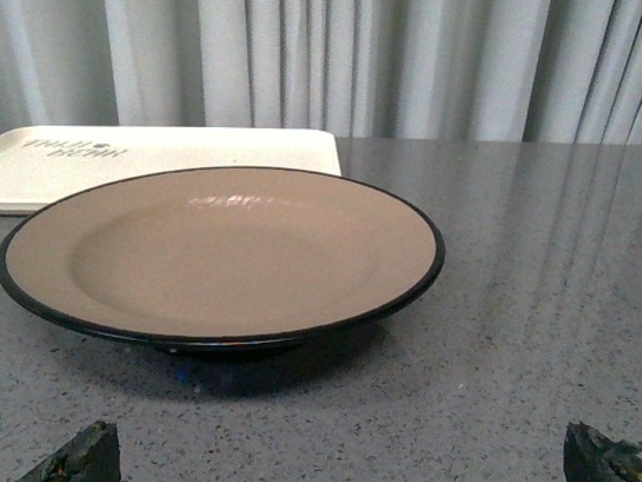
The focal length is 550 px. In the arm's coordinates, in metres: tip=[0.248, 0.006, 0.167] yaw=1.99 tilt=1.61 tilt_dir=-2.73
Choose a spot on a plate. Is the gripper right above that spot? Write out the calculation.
Plate: at (222, 254)
Spot straight below the gripper: below the image
Gap right in the image ≈ -0.046 m
Gap up in the image ≈ 0.225 m
Image right, in the arm's axes = (cos(yaw), sin(yaw)) = (cos(1.99), sin(1.99)) = (-0.407, 0.913)
Image up, in the arm's axes = (-sin(yaw), cos(yaw)) = (-0.913, -0.407)
Move = gap right × image right + gap up × image up = -0.046 × (-0.407, 0.913) + 0.225 × (-0.913, -0.407) = (-0.187, -0.134) m
Goal = tip + move = (0.248, 0.006) + (-0.187, -0.134) = (0.061, -0.128) m
Length of the move = √((-0.187)² + (-0.134)²) = 0.230 m
Lined up (within 0.02 m)? 0.230 ≥ 0.02, so no
